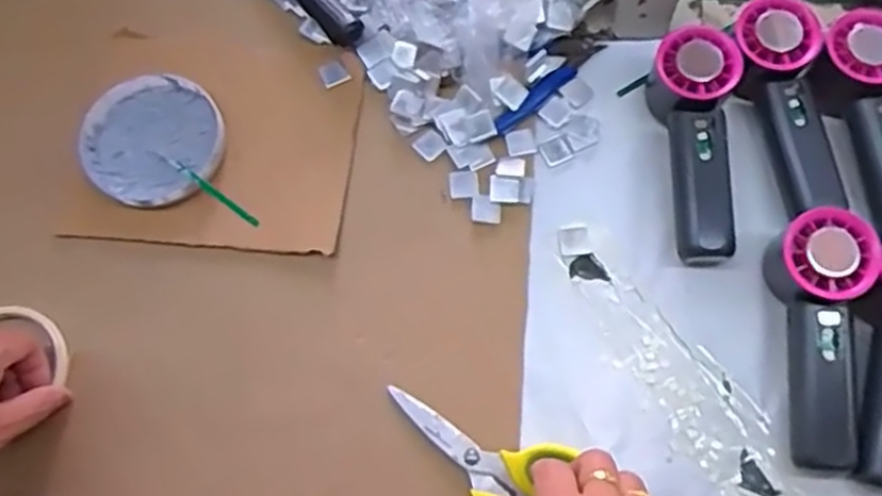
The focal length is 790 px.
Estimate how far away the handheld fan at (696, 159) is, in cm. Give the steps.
Edges: (698, 24), (685, 264)
Actual span ≈ 16.8 cm
Span in the image = √((698 − 685)² + (264 − 24)²) = 240 px
Distance from the camera = focal length × actual span ÷ span in the image = 790 × 16.8 ÷ 240 = 55.3 cm
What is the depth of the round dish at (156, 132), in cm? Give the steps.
Edges: (78, 141), (225, 141)
Actual span ≈ 10.7 cm
Span in the image = 225 − 78 = 147 px
Distance from the camera = focal length × actual span ÷ span in the image = 790 × 10.7 ÷ 147 = 57.5 cm
